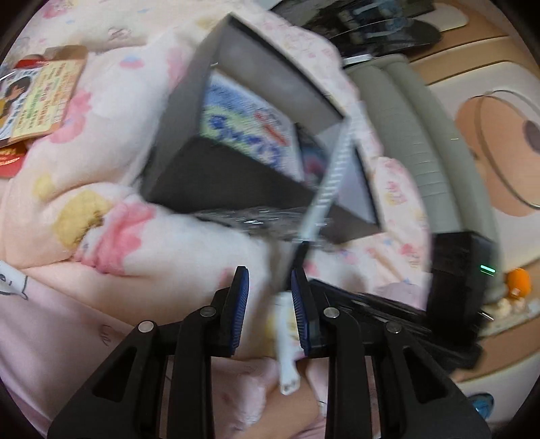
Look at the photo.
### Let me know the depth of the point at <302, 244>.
The point at <302, 244> appears at a camera distance of 14.4 cm.

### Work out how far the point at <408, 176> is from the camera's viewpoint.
Seen from the camera, the point at <408, 176> lies at a depth of 59.9 cm.

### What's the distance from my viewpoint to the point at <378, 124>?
The point at <378, 124> appears at a camera distance of 89.2 cm.

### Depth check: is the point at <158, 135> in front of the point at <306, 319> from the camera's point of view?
no

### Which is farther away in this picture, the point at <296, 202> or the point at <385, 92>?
Measured from the camera, the farther of the point at <296, 202> and the point at <385, 92> is the point at <385, 92>.

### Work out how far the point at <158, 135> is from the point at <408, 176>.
Between the point at <158, 135> and the point at <408, 176>, the distance is 74.6 cm.

